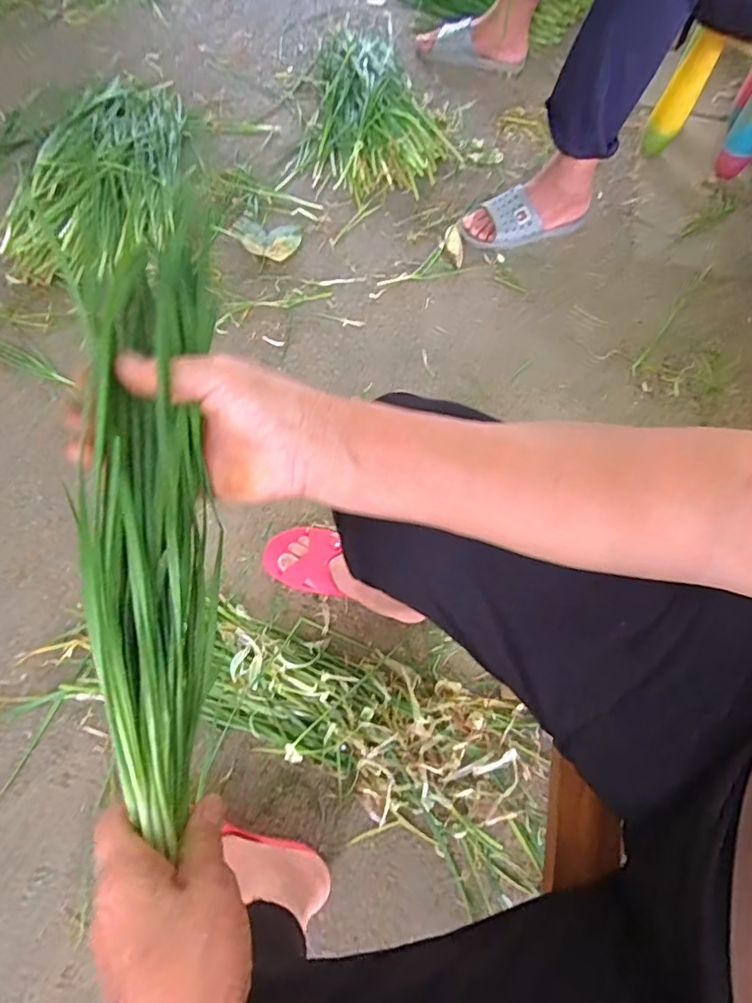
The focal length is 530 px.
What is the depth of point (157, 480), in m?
0.258
